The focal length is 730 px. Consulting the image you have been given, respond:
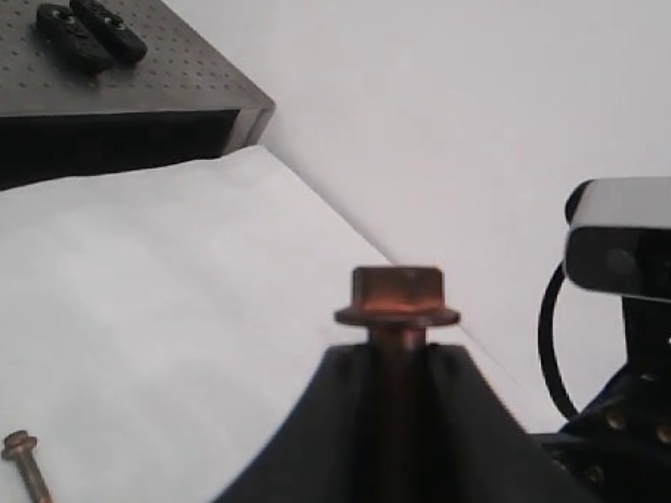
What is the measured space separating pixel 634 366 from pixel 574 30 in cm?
56.4

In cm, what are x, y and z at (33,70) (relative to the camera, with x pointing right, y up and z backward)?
(-27.9, 16.9, -69.5)

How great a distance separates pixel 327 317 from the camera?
73.1 centimetres

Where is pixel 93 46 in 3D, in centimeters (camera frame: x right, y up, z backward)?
(-24.0, 20.5, -74.1)

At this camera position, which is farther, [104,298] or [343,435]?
[104,298]

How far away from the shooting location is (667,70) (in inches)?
25.65

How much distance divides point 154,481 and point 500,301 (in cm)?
43.6

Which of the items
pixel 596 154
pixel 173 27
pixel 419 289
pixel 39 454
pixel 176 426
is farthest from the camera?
pixel 173 27

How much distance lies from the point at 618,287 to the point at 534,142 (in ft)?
1.95

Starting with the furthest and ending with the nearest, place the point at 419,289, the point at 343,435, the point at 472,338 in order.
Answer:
the point at 472,338, the point at 419,289, the point at 343,435

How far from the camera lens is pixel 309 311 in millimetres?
722

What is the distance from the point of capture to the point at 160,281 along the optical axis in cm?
64.9

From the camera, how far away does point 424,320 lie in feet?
0.36

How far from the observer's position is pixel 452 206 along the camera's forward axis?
2.656 feet

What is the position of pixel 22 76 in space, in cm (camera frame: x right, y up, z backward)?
(-28.1, 15.9, -67.8)

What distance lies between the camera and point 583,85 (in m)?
0.70

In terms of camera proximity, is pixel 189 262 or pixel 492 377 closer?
pixel 189 262

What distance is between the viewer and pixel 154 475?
0.51 metres

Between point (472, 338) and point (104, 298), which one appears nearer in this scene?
point (104, 298)

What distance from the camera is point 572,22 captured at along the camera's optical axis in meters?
0.69

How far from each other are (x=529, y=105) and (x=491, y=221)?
0.13 metres

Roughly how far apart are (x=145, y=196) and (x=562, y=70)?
1.415ft

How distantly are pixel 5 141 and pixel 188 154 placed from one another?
0.789 feet
